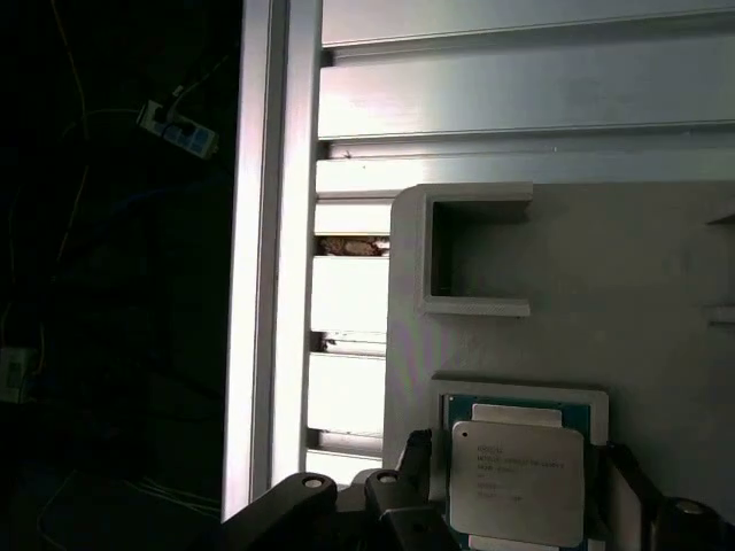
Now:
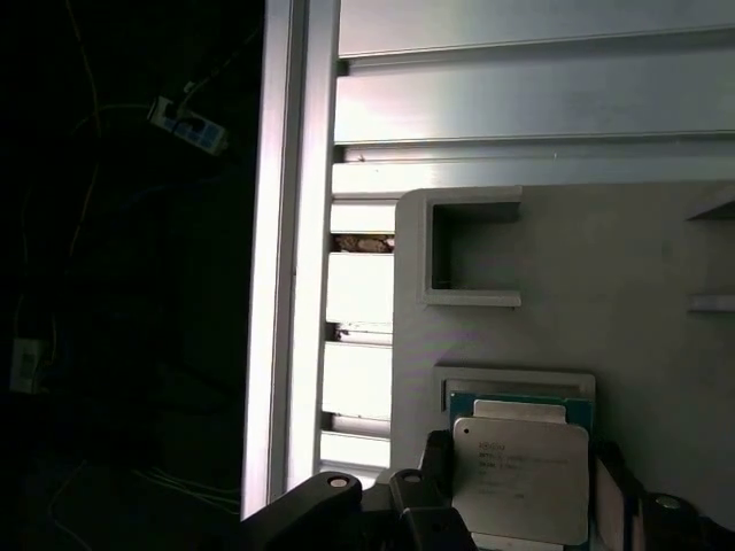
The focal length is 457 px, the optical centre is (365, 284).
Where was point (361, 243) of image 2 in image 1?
[348, 246]
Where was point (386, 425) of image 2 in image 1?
[378, 442]
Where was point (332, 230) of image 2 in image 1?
[317, 231]
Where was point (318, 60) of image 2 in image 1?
[301, 50]
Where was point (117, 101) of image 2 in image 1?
[106, 105]
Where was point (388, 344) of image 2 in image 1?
[380, 355]
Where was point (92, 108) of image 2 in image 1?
[80, 112]
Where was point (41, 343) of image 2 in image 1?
[29, 352]
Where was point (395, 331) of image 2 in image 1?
[389, 340]
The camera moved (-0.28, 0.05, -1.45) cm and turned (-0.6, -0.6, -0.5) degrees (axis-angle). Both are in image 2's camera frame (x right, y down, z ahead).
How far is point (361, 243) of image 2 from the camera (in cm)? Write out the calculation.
Match in image 1: (348, 246)
Lens distortion: small
Without the rotation = (348, 246) rotated by (0.6, 0.6, 0.5) degrees = (353, 241)
Disparity in x = 353 − 361 = -8 px, too small to triangulate
Estimated depth ≈ 19.9 cm
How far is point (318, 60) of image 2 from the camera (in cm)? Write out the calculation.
Match in image 1: (301, 50)
Lens distortion: small
Without the rotation = (301, 50) rotated by (0.6, 0.6, 0.5) degrees = (308, 44)
Disparity in y = 44 − 60 = -16 px
Pixels from centre = 44 − 284 = -240 px
Depth = (focal length × move down − pixels from centre × move ahead) / disparity = (457 × 0.05 − (-240) × (-1.45)) / (-16) = (22.85 − 348) / (-16) = -325.15 / (-16) = 20.3 cm
